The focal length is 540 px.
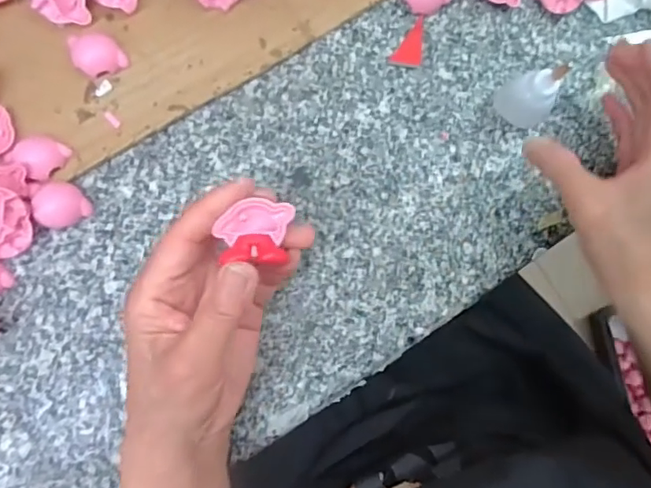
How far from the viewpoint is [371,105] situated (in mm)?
364

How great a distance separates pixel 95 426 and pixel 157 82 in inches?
8.58

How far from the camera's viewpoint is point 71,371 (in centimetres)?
36.1

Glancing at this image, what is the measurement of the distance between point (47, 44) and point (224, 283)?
0.218 meters

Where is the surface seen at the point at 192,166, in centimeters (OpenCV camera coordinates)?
(-8.5, -5.2, 36.5)

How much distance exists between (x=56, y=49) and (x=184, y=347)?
223 mm

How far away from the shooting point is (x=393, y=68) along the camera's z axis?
366 mm

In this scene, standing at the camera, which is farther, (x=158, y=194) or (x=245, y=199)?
(x=158, y=194)

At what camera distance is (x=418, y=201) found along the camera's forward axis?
361 mm

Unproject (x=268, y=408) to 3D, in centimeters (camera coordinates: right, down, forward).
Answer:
(-3.3, 10.2, 35.7)

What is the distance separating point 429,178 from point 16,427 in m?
0.298

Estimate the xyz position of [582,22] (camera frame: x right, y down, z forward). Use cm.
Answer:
(19.0, -16.4, 36.6)

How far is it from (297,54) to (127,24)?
0.110m

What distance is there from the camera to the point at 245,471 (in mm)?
442

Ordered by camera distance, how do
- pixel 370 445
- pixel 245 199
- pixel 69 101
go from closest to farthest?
pixel 245 199, pixel 69 101, pixel 370 445

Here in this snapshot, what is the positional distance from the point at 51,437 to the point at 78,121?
0.194 meters

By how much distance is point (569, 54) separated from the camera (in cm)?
36.4

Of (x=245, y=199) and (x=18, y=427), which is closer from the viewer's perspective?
(x=245, y=199)

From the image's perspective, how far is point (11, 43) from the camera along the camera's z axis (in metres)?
0.361

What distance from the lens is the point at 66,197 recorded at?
0.355m

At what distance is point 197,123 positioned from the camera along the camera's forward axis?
36.5cm

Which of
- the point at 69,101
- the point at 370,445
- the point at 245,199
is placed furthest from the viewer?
the point at 370,445

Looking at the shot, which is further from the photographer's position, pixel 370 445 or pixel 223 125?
pixel 370 445
